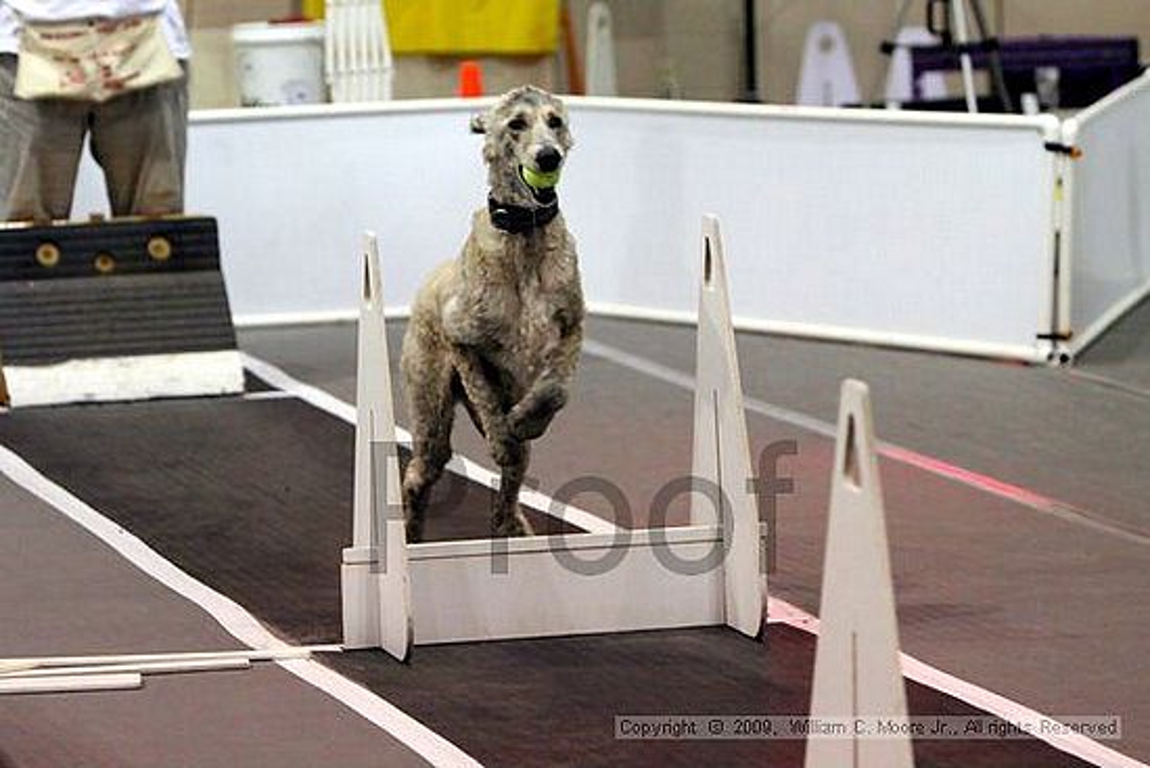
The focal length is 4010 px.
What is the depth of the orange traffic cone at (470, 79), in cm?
1874.1
